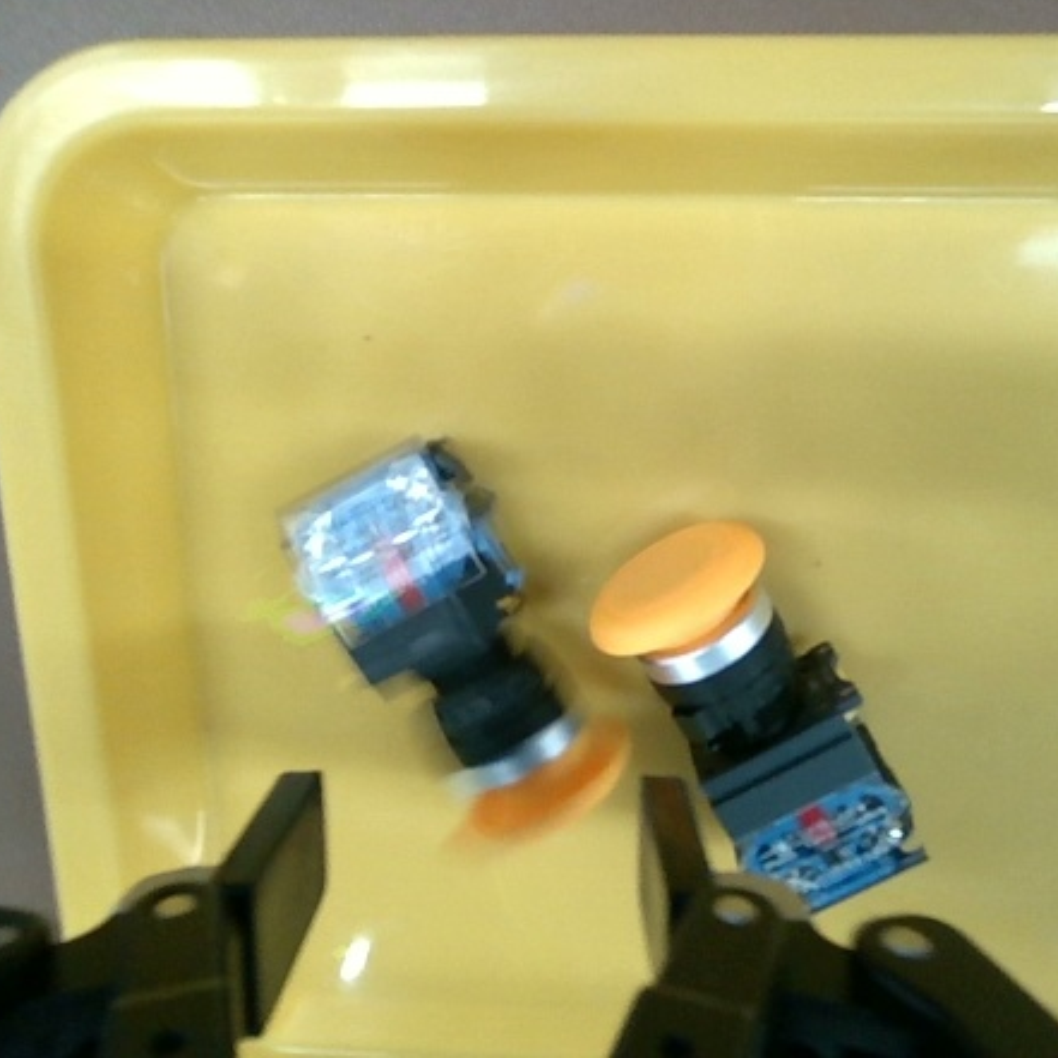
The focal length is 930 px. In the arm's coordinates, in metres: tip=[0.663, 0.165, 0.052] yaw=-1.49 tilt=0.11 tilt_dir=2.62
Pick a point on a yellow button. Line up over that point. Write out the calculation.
Yellow button: at (677, 588)
Going straight down, the gripper lands at: (500, 760)
Error right in the picture ≈ 0.035 m
Error up in the picture ≈ 0.035 m
Picture right, in the arm's axes = (cos(yaw), sin(yaw)) = (cos(-1.49), sin(-1.49)) = (0.081, -0.997)
Picture up, in the arm's axes = (-sin(yaw), cos(yaw)) = (0.997, 0.081)
Move = error right · picture right + error up · picture up = 0.035 · (0.081, -0.997) + 0.035 · (0.997, 0.081) = (0.038, -0.032) m
Goal = tip + move = (0.663, 0.165) + (0.038, -0.032) = (0.701, 0.133) m
Length of the move = √(0.038² + (-0.032)²) = 0.050 m
Lined up to begin with (within 0.02 m)? 0.050 ≥ 0.02, so no
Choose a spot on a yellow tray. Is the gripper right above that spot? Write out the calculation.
Yellow tray: at (944, 313)
Going straight down, the gripper lands at: (500, 760)
Error right in the picture ≈ 0.089 m
Error up in the picture ≈ 0.087 m
Picture right, in the arm's axes = (cos(yaw), sin(yaw)) = (cos(-1.49), sin(-1.49)) = (0.081, -0.997)
Picture up, in the arm's axes = (-sin(yaw), cos(yaw)) = (0.997, 0.081)
Move = error right · picture right + error up · picture up = 0.089 · (0.081, -0.997) + 0.087 · (0.997, 0.081) = (0.094, -0.082) m
Goal = tip + move = (0.663, 0.165) + (0.094, -0.082) = (0.757, 0.083) m
Length of the move = √(0.094² + (-0.082)²) = 0.125 m
Lined up (within 0.02 m)? 0.125 ≥ 0.02, so no
